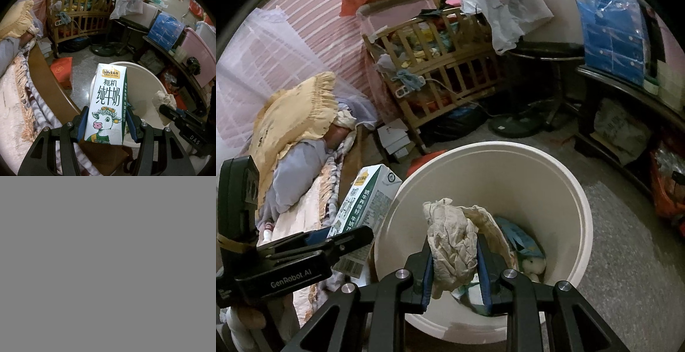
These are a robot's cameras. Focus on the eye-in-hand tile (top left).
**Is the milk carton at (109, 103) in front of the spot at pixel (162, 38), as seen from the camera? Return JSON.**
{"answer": true}

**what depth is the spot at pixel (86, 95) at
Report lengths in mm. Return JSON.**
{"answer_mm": 698}

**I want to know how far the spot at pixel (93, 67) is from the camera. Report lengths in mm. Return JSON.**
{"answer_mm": 872}

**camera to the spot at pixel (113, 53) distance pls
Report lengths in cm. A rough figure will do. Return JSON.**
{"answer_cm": 105}

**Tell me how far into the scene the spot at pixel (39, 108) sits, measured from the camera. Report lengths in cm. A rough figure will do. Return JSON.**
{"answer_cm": 12}

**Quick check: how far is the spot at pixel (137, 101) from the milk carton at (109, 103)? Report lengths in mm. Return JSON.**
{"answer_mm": 329}

